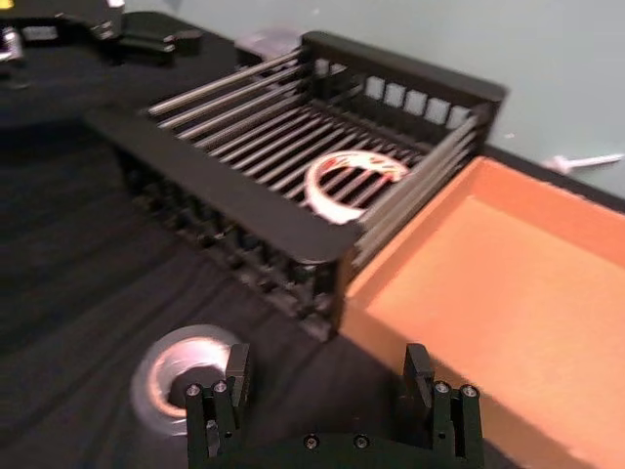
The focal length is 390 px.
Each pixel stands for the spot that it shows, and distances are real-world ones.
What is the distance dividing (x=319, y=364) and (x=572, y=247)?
0.771ft

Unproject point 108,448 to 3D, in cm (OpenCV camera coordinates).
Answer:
(-10.5, 10.6, 19.4)

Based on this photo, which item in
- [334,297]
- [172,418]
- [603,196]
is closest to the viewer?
[172,418]

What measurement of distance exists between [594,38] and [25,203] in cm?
51.0

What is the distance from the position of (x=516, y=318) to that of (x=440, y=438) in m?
0.152

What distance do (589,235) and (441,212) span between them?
12.3cm

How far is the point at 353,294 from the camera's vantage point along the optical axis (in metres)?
0.221

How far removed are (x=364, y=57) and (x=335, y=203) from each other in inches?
6.50

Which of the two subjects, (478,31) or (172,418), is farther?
(478,31)

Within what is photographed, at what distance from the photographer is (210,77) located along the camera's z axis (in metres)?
0.529

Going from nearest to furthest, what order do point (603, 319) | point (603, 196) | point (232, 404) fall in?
point (232, 404) → point (603, 319) → point (603, 196)

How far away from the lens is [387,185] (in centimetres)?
35.2

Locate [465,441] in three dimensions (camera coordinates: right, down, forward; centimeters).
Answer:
(5.5, 7.3, 13.9)

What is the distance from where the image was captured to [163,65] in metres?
0.312

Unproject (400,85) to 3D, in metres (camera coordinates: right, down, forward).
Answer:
(0.081, -0.147, 0.363)

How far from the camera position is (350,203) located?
334mm

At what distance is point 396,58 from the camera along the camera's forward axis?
0.364 metres

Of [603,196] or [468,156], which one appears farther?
[603,196]

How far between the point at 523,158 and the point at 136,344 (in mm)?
408

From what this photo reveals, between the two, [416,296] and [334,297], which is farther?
[416,296]

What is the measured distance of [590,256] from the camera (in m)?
0.307

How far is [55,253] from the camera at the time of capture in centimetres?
28.7

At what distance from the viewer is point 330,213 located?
30.2 cm
